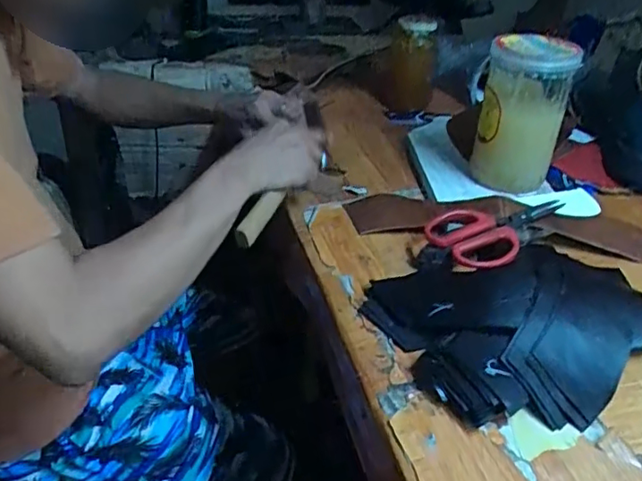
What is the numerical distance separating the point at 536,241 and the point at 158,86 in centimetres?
67.5

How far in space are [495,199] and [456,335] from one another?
247mm

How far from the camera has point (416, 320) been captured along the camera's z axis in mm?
514

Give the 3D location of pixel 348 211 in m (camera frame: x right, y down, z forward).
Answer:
(0.033, -0.035, 0.691)

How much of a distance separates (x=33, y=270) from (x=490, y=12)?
50.42 inches

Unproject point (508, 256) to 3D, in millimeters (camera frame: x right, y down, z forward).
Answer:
(188, 16, 572)

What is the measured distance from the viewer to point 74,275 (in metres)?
0.47

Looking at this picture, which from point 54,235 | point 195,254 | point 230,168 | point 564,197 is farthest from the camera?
point 564,197

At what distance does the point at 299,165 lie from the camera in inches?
25.06

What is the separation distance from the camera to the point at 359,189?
0.73 meters

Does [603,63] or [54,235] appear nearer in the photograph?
[54,235]

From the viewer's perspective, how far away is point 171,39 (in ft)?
4.04

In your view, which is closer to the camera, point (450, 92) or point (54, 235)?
point (54, 235)

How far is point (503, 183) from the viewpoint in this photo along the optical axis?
0.71 m

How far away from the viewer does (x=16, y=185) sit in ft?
1.54

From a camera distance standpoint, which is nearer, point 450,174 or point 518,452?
point 518,452

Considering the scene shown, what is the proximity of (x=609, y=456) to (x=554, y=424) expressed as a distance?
0.135 feet

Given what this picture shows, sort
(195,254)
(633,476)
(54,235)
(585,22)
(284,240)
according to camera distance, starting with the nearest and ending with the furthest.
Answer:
(633,476) < (54,235) < (195,254) < (284,240) < (585,22)

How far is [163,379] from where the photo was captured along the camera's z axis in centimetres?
74.8

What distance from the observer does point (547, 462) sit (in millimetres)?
415

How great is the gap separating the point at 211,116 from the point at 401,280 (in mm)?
473

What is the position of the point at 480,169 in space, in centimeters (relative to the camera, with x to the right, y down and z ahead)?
(19.9, -8.9, 71.2)

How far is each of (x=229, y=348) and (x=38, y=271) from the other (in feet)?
1.84
